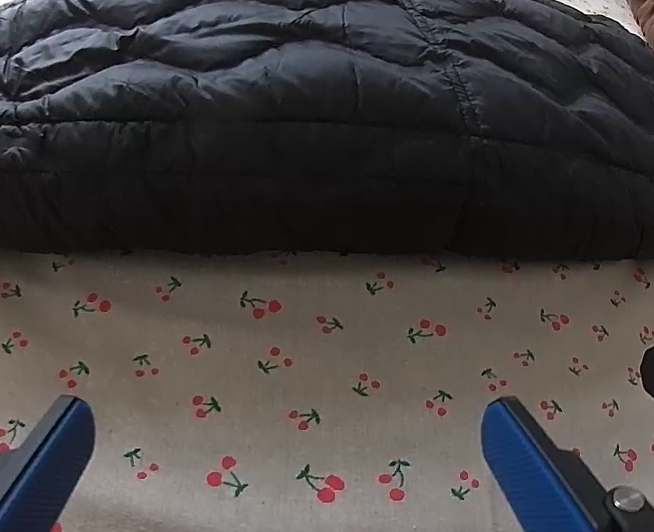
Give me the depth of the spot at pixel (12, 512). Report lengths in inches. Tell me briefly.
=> 2.4 inches or so.
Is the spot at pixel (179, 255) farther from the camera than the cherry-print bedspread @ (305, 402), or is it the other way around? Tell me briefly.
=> That's the spot at pixel (179, 255).
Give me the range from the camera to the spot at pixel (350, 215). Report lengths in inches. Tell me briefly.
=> Maybe 8.5 inches.
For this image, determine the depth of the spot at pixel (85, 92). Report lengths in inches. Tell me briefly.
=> 7.2 inches.
